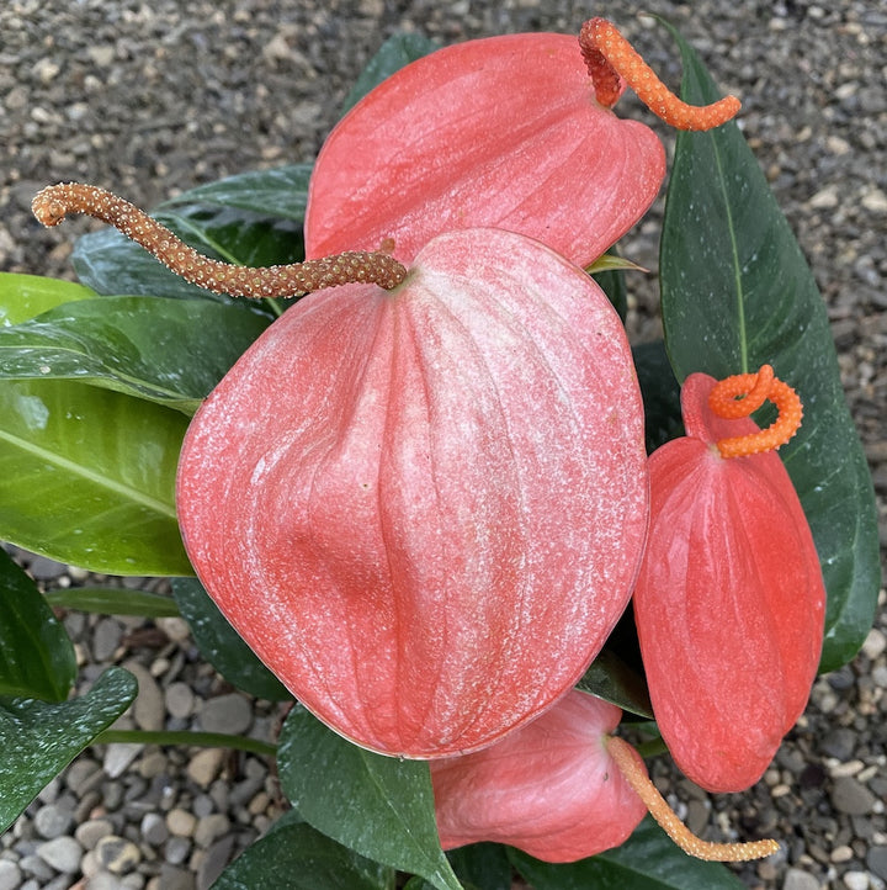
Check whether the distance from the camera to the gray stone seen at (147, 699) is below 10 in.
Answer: Nope.
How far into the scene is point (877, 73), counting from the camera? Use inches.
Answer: The camera is 26.3 in from point (877, 73).
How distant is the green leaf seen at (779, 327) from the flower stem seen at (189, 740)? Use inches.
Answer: roughly 8.4 in
